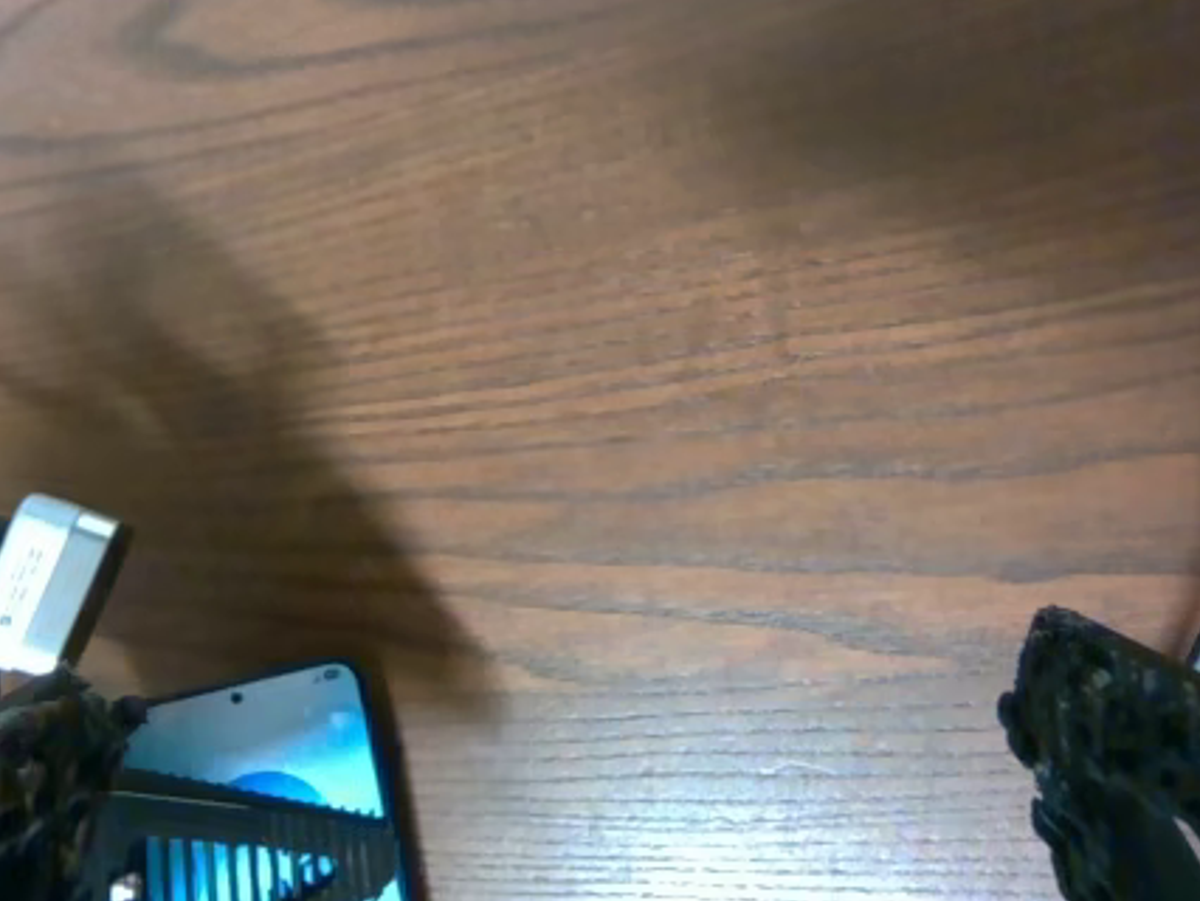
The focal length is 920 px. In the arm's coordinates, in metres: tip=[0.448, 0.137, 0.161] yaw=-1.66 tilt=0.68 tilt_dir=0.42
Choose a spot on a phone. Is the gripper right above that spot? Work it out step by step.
Phone: pixel (277, 736)
Going straight down, the gripper lands at: (751, 612)
Gap right in the image ~ -0.145 m
Gap up in the image ~ -0.043 m
Image right, in the arm's axes = (cos(yaw), sin(yaw)) = (cos(-1.66), sin(-1.66)) = (-0.089, -0.996)
Image up, in the arm's axes = (-sin(yaw), cos(yaw)) = (0.996, -0.089)
Move = gap right * image right + gap up * image up = -0.145 * (-0.089, -0.996) + (-0.043) * (0.996, -0.089) = (-0.030, 0.148) m
Goal = tip + move = (0.448, 0.137) + (-0.030, 0.148) = (0.418, 0.285) m
Distance to move = sqrt((-0.030)**2 + 0.148**2) = 0.151 m
Lined up (within 0.02 m)? 0.151 >= 0.02, so no
